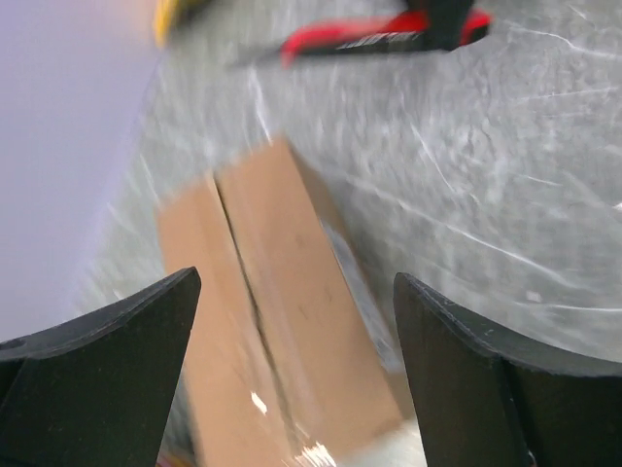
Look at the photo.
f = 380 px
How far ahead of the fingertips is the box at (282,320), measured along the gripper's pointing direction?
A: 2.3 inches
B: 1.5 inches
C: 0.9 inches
A
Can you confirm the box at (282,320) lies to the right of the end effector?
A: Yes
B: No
B
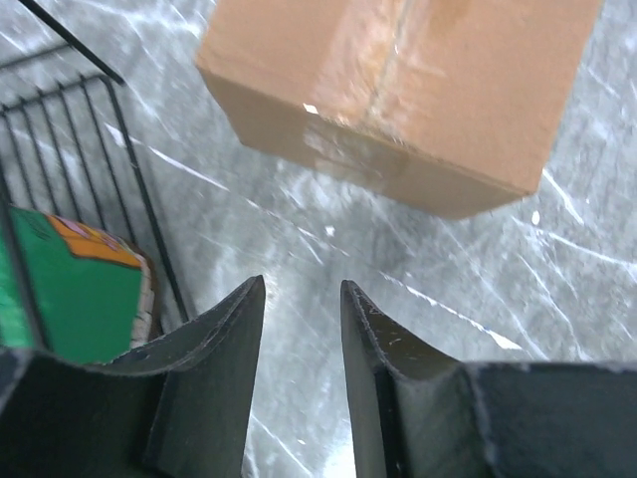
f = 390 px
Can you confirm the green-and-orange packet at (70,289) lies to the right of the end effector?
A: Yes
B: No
B
